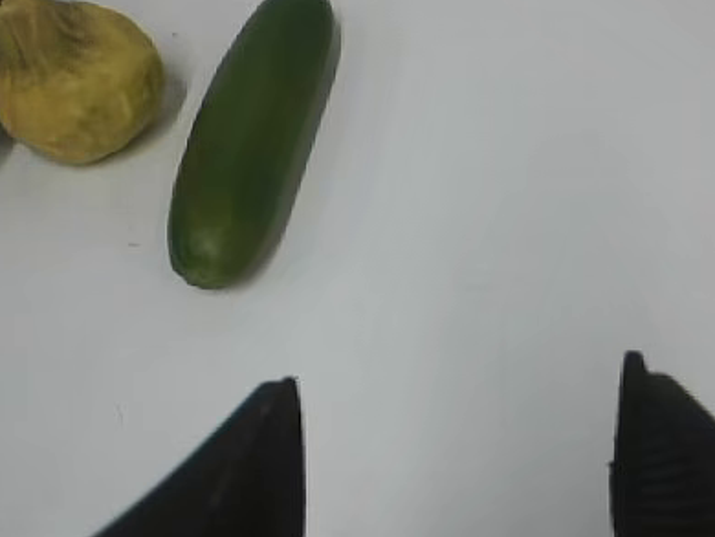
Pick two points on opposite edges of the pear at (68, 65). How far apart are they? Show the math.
True size ≈ 7.1 cm
Opposite edges: (40, 152), (89, 2)
Size in pixels = √((89 - 40)² + (152 - 2)²) = 158 px
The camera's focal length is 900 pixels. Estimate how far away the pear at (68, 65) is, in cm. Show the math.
Distance = focal length × true size / size in pixels = 900 × 7.1 / 158 = 40.4 cm
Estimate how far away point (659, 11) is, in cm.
51.1
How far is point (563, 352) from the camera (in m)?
0.387
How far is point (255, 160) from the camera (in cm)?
39.5
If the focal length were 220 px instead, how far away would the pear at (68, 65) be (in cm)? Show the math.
Distance = focal length × true size / size in pixels = 220 × 7.1 / 158 = 9.9 cm
